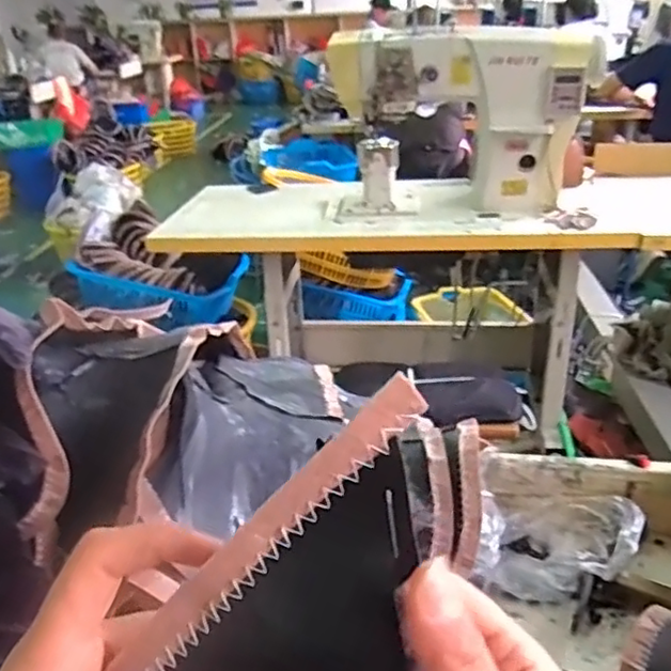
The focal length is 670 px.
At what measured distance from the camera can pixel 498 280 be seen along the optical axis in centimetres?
163.7

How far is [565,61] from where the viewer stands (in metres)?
1.404

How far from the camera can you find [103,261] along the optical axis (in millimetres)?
2048

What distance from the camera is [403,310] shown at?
2.338 meters

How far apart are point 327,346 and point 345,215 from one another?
54.3cm

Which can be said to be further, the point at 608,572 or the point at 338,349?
the point at 338,349

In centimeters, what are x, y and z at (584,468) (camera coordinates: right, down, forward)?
(24.2, 12.9, 65.1)

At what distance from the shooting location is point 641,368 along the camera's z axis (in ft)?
5.882

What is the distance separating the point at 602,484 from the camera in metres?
0.644

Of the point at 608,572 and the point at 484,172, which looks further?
the point at 484,172

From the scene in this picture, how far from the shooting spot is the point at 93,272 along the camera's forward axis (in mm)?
2026

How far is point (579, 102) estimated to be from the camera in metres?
1.455

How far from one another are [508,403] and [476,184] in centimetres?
57.0

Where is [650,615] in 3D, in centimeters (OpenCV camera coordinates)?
(24.8, 22.1, 53.0)

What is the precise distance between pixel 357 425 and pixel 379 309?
82.76 inches

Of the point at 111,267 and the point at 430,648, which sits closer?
the point at 430,648

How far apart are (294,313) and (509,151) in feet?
2.610

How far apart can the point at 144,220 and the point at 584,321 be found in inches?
57.85

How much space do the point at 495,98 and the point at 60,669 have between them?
147.0 cm

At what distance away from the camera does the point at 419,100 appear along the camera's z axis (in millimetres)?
1513

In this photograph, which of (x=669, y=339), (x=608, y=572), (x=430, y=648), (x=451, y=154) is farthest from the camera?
(x=451, y=154)

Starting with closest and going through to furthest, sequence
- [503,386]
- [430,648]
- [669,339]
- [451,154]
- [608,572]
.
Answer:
[430,648]
[608,572]
[503,386]
[669,339]
[451,154]

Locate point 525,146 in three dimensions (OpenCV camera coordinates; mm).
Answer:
(432, -430, 1530)
